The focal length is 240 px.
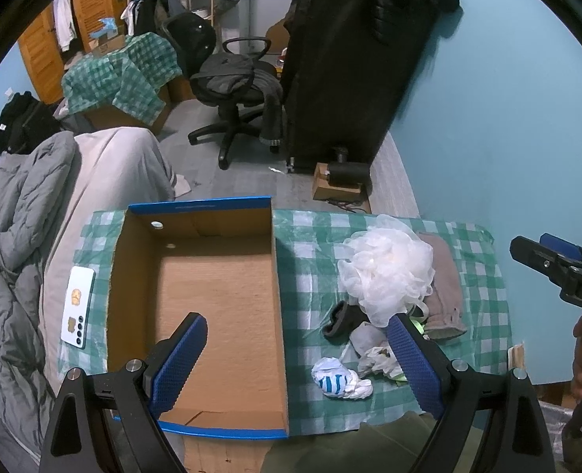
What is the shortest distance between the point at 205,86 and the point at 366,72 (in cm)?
74.0

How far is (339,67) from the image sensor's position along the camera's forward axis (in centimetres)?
75.2

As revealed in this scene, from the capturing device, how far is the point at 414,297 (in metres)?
0.277

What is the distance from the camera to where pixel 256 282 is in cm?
38.1

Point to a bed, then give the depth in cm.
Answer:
(112, 167), 78.7 cm

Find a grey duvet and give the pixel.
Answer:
(17, 234)

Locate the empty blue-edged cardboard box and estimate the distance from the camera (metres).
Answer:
(203, 296), 0.362 metres

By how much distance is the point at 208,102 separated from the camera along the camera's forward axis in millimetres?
1022

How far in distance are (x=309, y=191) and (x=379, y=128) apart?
52.5 centimetres

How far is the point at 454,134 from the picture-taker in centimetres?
58.2

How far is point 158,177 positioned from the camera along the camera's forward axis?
3.577 feet

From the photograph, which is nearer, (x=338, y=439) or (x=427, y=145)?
(x=338, y=439)

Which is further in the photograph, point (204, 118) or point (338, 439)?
point (204, 118)

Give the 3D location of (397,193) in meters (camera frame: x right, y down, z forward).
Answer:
(0.479, -0.197, 1.000)

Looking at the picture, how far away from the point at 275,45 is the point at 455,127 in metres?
2.456

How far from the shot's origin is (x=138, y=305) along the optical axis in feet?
1.009

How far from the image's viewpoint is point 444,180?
666mm

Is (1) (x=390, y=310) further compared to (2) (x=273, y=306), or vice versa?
(2) (x=273, y=306)

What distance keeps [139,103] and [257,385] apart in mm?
1586

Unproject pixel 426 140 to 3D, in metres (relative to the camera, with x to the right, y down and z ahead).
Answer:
(0.500, -0.365, 0.743)
